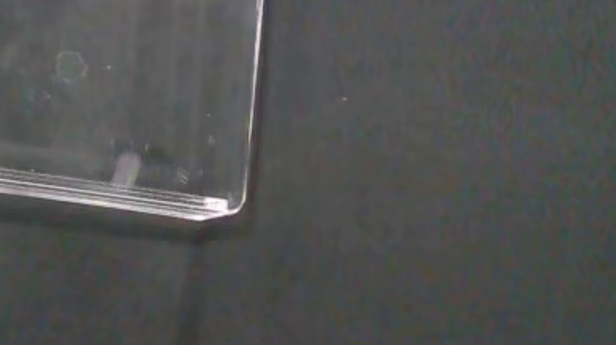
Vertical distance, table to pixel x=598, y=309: 0.0 centimetres
